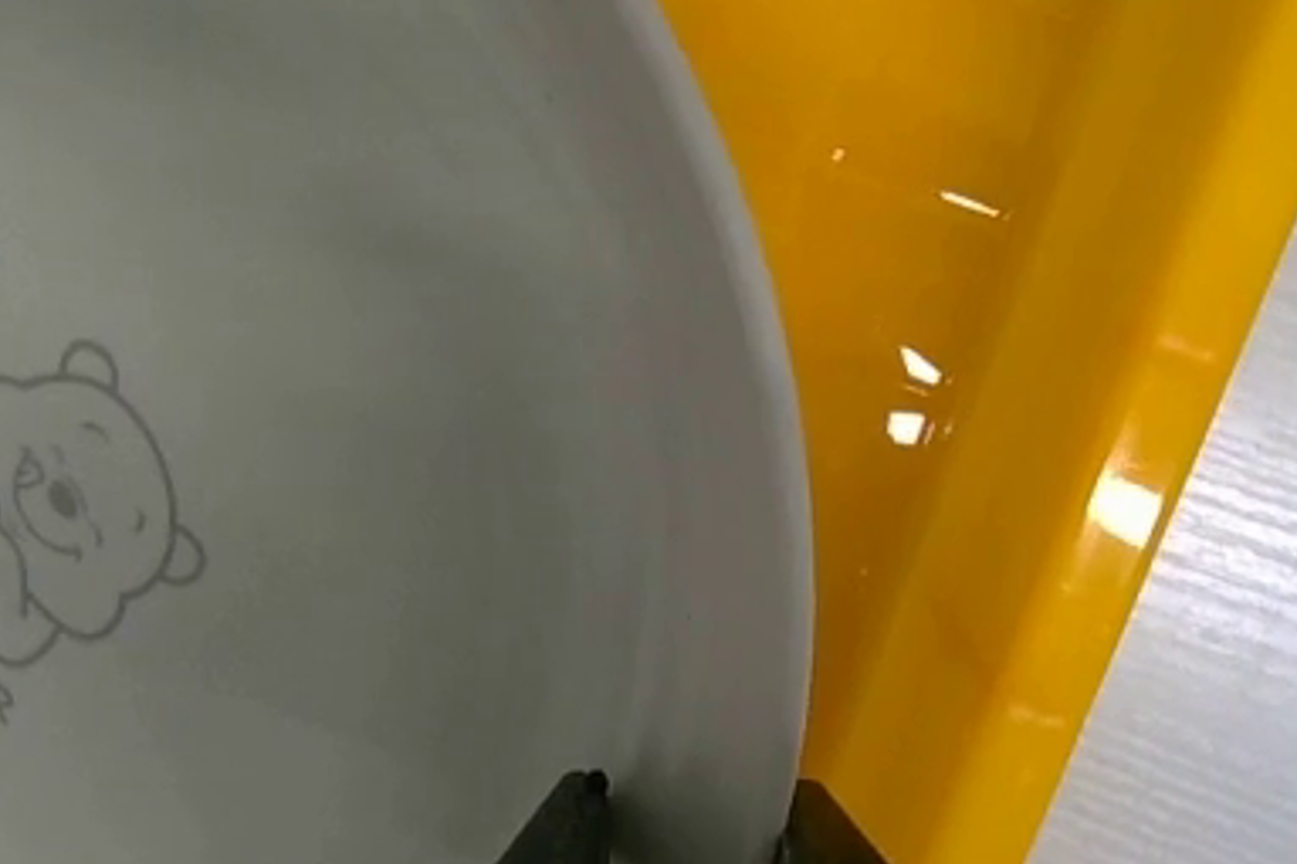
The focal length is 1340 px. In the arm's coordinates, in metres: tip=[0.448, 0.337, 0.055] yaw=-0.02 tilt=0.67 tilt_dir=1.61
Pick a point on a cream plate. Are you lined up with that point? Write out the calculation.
Cream plate: pixel (204, 415)
Spot straight below the gripper: (690, 803)
Error right in the image ≈ -0.054 m
Error up in the image ≈ 0.043 m
Image right, in the arm's axes = (cos(yaw), sin(yaw)) = (cos(-0.02), sin(-0.02)) = (1.000, -0.020)
Image up, in the arm's axes = (-sin(yaw), cos(yaw)) = (0.020, 1.000)
Move = error right × image right + error up × image up = -0.054 × (1.000, -0.020) + 0.043 × (0.020, 1.000) = (-0.053, 0.044) m
New position = tip + move = (0.448, 0.337) + (-0.053, 0.044) = (0.395, 0.381) m
Length of the move = √((-0.053)² + 0.044²) = 0.069 m
Lined up (within 0.02 m)? 0.069 ≥ 0.02, so no
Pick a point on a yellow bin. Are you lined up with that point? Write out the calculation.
Yellow bin: pixel (1024, 35)
Spot straight below the gripper: (690, 803)
Error right in the image ≈ 0.046 m
Error up in the image ≈ 0.094 m
Image right, in the arm's axes = (cos(yaw), sin(yaw)) = (cos(-0.02), sin(-0.02)) = (1.000, -0.020)
Image up, in the arm's axes = (-sin(yaw), cos(yaw)) = (0.020, 1.000)
Move = error right × image right + error up × image up = 0.046 × (1.000, -0.020) + 0.094 × (0.020, 1.000) = (0.048, 0.093) m
New position = tip + move = (0.448, 0.337) + (0.048, 0.093) = (0.496, 0.430) m
Length of the move = √(0.048² + 0.093²) = 0.105 m
Lined up (within 0.02 m)? 0.105 ≥ 0.02, so no
